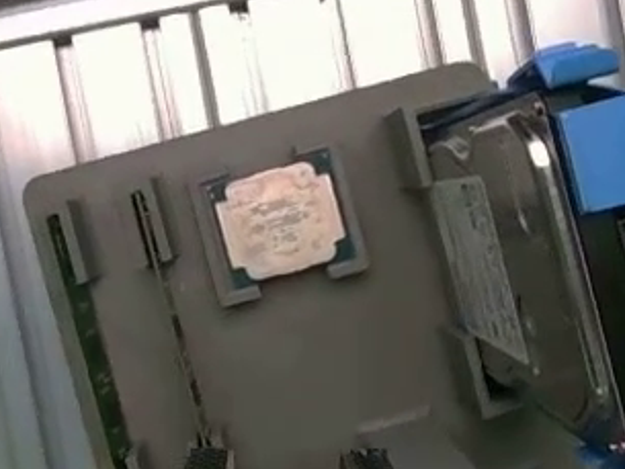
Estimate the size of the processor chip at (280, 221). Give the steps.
True size ≈ 5.0 cm
Edges: (221, 237), (336, 207)
Size in pixels = √((336 − 221)² + (237 − 207)²) = 119 px
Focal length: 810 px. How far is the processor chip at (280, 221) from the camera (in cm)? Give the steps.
Distance = focal length × true size / size in pixels = 810 × 5.0 / 119 = 34.0 cm
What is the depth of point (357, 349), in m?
0.350
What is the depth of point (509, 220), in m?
0.236
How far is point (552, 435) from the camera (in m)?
0.350
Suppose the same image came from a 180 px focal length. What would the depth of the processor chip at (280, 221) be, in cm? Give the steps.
Distance = focal length × true size / size in pixels = 180 × 5.0 / 119 = 7.6 cm
